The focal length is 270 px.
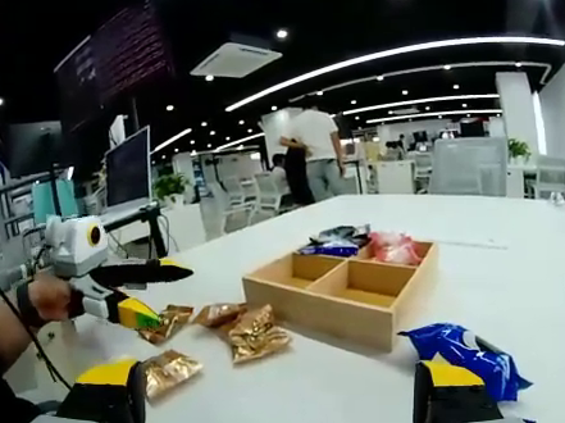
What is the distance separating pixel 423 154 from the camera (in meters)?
5.05

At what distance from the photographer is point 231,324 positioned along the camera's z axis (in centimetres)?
28.7

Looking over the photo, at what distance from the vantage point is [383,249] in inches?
14.25

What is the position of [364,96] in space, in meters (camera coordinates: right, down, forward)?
(1.817, -2.614, 5.493)

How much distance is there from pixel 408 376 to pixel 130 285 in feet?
1.14

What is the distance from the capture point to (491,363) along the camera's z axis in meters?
0.12

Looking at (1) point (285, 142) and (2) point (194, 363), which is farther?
(1) point (285, 142)

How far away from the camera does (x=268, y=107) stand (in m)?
5.40

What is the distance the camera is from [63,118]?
2.536ft

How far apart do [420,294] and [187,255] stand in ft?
1.84

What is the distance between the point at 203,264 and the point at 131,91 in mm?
626

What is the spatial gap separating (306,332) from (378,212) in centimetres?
61.8

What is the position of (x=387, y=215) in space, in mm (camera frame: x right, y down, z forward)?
(306, 8, 748)

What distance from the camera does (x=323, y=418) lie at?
0.15 meters

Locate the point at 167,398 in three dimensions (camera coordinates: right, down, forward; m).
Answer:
(-0.108, 0.169, 0.188)

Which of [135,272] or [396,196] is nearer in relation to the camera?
[135,272]

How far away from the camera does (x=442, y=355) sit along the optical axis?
160mm

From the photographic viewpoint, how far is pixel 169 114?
16.874ft

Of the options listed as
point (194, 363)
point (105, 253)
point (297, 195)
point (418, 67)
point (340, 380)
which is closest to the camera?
point (340, 380)

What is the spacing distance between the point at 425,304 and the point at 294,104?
5829 mm

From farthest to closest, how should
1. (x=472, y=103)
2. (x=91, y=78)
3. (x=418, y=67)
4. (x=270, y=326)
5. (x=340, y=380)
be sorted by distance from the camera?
(x=472, y=103) > (x=418, y=67) > (x=91, y=78) > (x=270, y=326) > (x=340, y=380)

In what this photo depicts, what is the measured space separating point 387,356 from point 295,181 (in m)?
3.02

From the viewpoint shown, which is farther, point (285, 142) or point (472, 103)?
point (472, 103)
